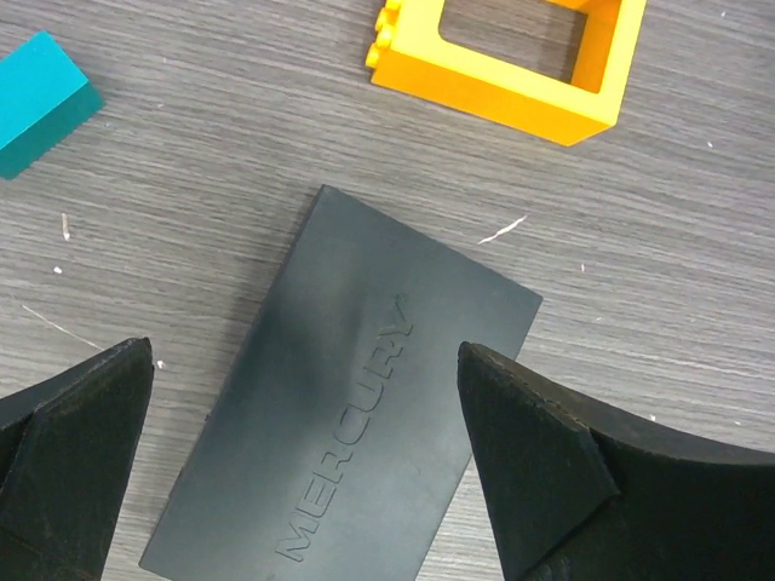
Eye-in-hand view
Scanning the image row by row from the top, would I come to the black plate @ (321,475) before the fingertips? No.
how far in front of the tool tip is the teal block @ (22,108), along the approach Around 8.8 cm to go.
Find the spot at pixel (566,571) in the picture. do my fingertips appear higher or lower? The fingertips are higher in the picture.
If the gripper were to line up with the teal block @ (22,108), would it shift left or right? My answer: left.
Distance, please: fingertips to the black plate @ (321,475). 6.9 cm from the fingertips.
